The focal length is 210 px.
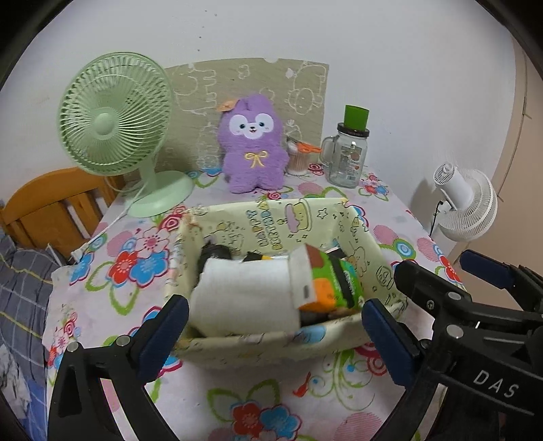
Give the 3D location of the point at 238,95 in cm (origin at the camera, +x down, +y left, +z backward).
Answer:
(-32.6, 8.2, -39.6)

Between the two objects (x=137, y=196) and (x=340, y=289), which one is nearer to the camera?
(x=340, y=289)

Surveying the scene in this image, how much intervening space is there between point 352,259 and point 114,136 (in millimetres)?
366

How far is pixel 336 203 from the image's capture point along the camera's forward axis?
0.795 ft

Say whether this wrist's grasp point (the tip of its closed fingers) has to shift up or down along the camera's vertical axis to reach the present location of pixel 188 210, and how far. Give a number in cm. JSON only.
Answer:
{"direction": "up", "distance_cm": 6.4}

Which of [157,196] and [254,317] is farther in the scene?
[157,196]

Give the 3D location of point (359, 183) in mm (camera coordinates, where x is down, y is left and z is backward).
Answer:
(-135, -213, -478)

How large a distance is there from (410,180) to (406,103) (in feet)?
0.97

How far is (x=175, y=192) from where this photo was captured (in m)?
0.40

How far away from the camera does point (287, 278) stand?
0.553ft

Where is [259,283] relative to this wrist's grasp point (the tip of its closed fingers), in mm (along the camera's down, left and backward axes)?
(2, 11, -35)

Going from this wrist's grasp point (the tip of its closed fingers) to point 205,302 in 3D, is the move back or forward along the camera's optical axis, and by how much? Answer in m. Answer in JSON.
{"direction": "forward", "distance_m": 0.020}

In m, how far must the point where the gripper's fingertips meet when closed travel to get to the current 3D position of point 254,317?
0.03

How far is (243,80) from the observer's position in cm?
37.2

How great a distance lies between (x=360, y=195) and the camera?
0.44 m

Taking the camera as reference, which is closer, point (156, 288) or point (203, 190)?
point (156, 288)

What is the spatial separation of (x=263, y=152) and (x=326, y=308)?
0.33m

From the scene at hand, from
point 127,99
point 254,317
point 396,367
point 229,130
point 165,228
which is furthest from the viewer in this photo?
point 229,130

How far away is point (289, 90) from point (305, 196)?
26.5cm

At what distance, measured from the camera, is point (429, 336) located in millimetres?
199

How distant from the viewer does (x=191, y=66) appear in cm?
32.1

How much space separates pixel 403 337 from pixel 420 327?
217mm

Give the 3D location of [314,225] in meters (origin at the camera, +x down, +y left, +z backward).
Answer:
(-0.015, -0.049, -0.254)

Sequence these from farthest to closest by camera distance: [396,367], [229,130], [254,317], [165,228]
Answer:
[229,130] → [165,228] → [254,317] → [396,367]

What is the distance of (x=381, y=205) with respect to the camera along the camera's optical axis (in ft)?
1.35

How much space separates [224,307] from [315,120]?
49.2 cm

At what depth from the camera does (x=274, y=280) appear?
0.17 m
